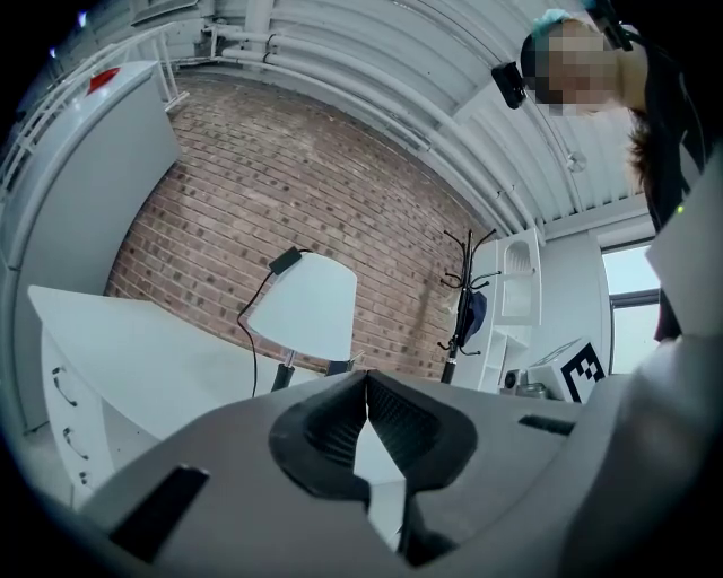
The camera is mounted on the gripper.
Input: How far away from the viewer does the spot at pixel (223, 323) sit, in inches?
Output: About 24.9 inches from the camera.
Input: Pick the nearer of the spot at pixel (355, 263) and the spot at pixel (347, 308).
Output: The spot at pixel (347, 308) is nearer.
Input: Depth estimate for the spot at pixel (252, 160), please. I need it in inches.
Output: The spot at pixel (252, 160) sits about 29.1 inches away.
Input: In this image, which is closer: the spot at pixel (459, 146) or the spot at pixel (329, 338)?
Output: Should be the spot at pixel (329, 338).
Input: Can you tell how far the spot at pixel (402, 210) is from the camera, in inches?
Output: 44.0 inches, roughly.
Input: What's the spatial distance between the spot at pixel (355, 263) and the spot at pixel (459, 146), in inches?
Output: That's roughly 53.2 inches.
